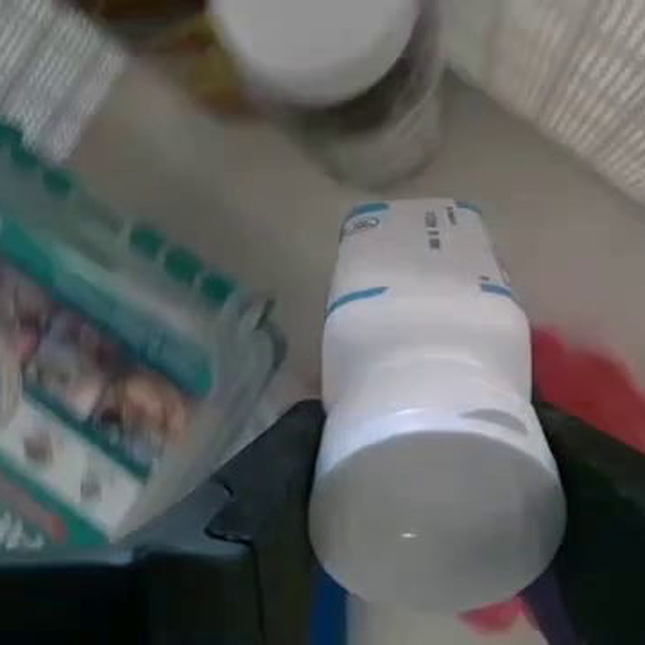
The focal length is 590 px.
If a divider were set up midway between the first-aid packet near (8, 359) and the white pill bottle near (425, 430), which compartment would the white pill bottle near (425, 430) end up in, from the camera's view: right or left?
right
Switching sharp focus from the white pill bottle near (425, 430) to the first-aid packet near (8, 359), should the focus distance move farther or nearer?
farther
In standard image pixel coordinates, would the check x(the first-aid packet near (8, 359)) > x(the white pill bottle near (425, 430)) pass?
no
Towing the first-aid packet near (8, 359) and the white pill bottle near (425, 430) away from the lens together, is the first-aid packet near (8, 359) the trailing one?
no
